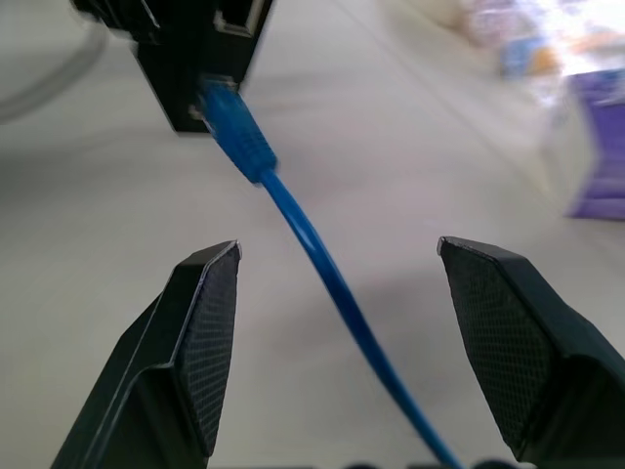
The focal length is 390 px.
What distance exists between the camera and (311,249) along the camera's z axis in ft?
0.306

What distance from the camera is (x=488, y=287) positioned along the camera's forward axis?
0.076m

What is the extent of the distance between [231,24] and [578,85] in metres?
0.268

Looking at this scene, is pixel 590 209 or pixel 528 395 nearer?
pixel 528 395

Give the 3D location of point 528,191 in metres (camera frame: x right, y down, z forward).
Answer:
(0.168, -0.033, 0.290)

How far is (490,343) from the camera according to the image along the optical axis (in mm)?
76

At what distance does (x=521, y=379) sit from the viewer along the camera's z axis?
2.59 inches

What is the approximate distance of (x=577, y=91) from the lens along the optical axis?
0.269m

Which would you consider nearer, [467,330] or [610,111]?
[467,330]

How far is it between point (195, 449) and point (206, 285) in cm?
2.9

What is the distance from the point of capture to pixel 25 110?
260 millimetres

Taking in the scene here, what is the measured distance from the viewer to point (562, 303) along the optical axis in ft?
0.211

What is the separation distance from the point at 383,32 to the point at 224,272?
1.408ft

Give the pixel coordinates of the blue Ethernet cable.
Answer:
(323, 263)

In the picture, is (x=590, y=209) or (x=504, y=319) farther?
(x=590, y=209)

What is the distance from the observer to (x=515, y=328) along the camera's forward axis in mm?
68

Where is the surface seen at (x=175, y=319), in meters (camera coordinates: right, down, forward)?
(-0.022, 0.014, 0.064)
